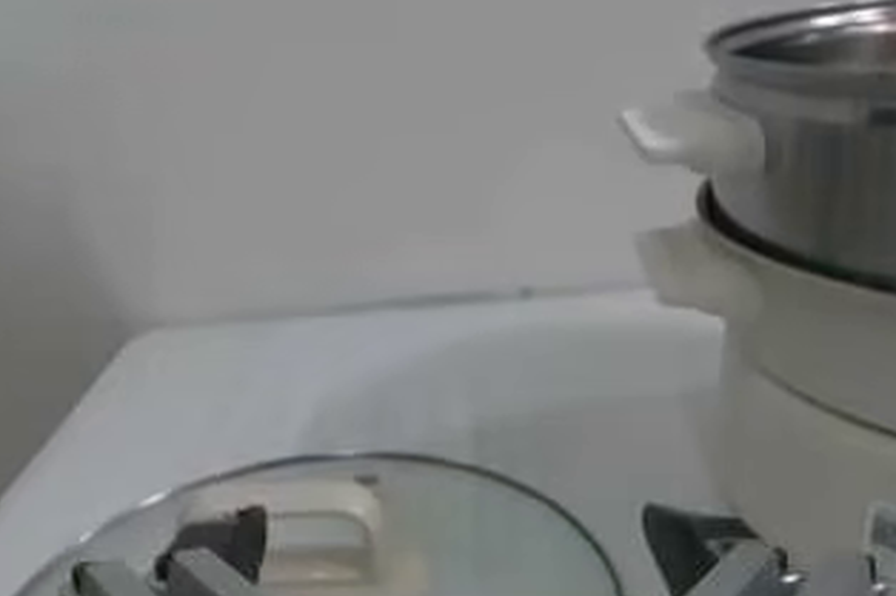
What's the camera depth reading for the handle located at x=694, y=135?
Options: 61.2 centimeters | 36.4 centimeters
36.4 centimeters
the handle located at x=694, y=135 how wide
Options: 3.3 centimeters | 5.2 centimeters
5.2 centimeters
